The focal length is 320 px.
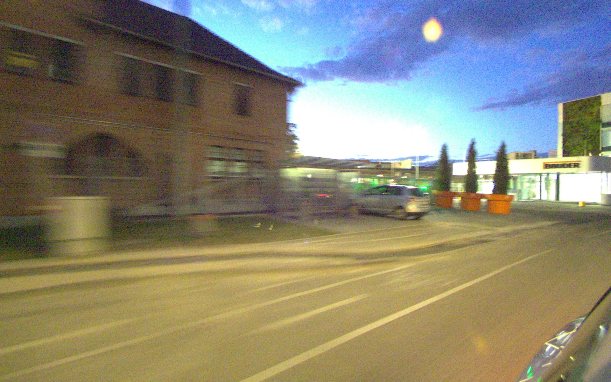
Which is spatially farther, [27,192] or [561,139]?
[561,139]

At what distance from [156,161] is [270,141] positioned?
19.2ft

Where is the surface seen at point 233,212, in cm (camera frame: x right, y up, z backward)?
(-319, -113, -1489)

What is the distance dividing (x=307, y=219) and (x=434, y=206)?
14.0 meters

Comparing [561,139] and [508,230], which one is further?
[561,139]

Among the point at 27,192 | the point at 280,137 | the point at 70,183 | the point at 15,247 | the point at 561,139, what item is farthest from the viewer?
the point at 561,139

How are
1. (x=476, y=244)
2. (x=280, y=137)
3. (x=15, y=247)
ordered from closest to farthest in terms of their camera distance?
1. (x=15, y=247)
2. (x=476, y=244)
3. (x=280, y=137)

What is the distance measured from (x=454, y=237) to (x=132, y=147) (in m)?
12.0

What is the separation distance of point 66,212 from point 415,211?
41.1ft

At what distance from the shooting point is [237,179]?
13764 mm

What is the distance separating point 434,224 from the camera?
13384 millimetres

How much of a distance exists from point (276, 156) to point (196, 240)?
30.5 ft

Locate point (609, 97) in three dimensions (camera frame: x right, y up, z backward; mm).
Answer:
(45001, 12608, -46078)

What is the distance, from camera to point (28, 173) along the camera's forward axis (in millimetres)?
10056

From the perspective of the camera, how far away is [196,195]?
13891 mm

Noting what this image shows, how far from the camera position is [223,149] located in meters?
15.0

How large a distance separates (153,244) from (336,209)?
32.7ft

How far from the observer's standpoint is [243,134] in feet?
50.7

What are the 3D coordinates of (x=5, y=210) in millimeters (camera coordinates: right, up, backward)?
(-9193, -688, -9820)

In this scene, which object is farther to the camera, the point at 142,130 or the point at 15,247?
the point at 142,130

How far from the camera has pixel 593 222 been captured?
1554 cm

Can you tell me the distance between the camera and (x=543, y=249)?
8273 millimetres

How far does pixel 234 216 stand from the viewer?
496 inches
